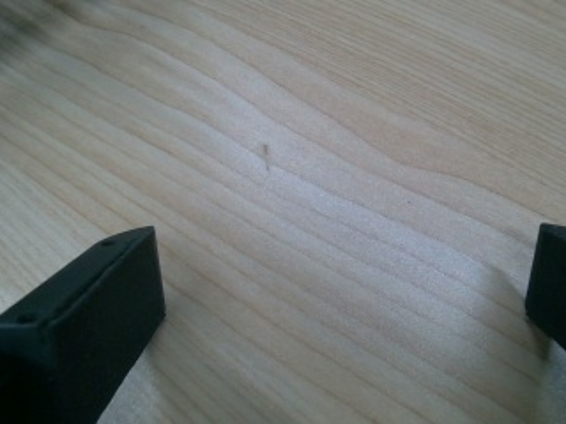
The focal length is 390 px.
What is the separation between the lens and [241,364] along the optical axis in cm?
11.2

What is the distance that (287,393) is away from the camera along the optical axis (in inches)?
4.25

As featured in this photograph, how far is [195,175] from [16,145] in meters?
0.069

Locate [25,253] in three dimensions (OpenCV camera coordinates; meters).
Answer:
(-0.083, 0.013, 0.130)

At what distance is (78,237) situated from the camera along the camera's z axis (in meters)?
0.131

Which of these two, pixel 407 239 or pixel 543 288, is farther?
pixel 407 239

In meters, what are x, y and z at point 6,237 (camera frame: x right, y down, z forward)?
(-0.091, 0.008, 0.133)

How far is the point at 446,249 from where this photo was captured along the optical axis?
0.121 m

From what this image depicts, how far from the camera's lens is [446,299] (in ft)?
0.376

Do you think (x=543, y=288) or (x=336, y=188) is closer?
(x=543, y=288)

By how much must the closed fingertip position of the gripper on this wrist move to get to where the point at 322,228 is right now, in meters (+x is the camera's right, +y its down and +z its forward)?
(-0.004, -0.001, 0.015)

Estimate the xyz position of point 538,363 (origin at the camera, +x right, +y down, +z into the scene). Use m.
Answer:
(0.074, 0.044, 0.105)

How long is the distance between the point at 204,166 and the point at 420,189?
76 millimetres

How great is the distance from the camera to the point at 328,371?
0.359 feet

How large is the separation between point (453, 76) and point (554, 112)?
0.132 feet

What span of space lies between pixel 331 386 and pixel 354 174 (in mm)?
69

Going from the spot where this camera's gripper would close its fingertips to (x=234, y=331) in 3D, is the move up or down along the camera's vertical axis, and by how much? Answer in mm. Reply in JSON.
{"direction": "down", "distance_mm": 29}

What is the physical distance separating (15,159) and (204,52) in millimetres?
82

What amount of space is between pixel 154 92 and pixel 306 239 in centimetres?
8.6

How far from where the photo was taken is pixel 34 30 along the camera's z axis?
0.173 metres

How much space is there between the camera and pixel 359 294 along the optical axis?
117mm

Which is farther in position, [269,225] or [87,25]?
[87,25]

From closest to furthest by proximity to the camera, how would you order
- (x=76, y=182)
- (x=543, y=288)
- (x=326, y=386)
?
(x=543, y=288)
(x=326, y=386)
(x=76, y=182)

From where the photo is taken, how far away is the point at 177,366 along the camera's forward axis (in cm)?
11.3

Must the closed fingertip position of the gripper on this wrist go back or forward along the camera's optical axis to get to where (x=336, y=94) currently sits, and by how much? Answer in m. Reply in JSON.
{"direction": "forward", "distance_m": 0.038}

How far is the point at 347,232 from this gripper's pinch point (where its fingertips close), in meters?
0.015

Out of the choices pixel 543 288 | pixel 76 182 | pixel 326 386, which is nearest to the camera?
pixel 543 288
